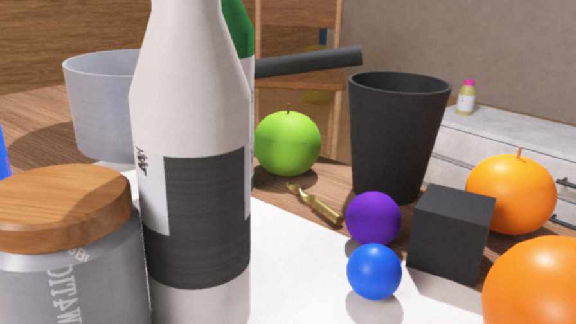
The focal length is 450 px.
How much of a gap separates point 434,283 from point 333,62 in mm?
265

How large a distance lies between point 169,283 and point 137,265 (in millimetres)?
21

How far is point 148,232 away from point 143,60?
8.8 centimetres

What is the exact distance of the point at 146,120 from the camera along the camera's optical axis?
20.7cm

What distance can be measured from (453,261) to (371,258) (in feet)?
0.229

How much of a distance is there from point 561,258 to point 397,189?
195 mm

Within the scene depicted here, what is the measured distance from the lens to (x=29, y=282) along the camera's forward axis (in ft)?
0.629

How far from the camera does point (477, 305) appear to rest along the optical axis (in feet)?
0.967

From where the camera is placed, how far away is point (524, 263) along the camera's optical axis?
0.225 metres

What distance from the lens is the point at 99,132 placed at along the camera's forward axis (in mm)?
477

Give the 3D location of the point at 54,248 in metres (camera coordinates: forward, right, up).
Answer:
(0.191, -0.099, -0.036)

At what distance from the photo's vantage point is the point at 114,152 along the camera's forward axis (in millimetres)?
482

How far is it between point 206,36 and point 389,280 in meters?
0.179

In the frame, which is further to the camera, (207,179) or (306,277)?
(306,277)

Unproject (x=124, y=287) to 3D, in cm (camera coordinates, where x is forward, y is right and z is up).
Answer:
(21.9, -7.9, -6.1)

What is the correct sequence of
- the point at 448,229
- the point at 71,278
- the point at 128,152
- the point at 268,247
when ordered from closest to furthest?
the point at 71,278
the point at 448,229
the point at 268,247
the point at 128,152

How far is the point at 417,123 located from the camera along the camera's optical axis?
37.7 centimetres

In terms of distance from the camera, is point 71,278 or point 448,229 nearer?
point 71,278

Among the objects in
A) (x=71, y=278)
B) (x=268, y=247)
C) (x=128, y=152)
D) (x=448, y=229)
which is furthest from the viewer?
(x=128, y=152)

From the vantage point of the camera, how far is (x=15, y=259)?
0.628 feet

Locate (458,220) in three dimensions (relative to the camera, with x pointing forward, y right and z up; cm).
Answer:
(30.1, 11.3, -3.9)

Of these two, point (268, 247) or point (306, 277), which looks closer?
point (306, 277)

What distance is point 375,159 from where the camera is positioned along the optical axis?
0.399 meters
